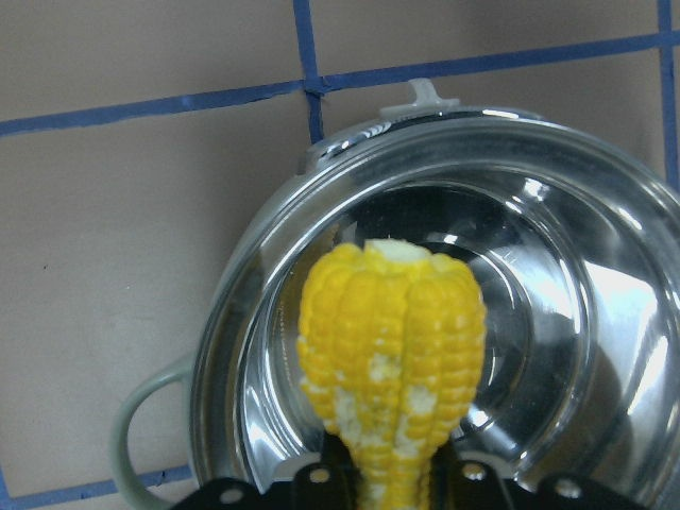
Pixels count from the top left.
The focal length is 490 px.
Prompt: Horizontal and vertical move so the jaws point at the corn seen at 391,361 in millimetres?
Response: 0 mm right, 34 mm up

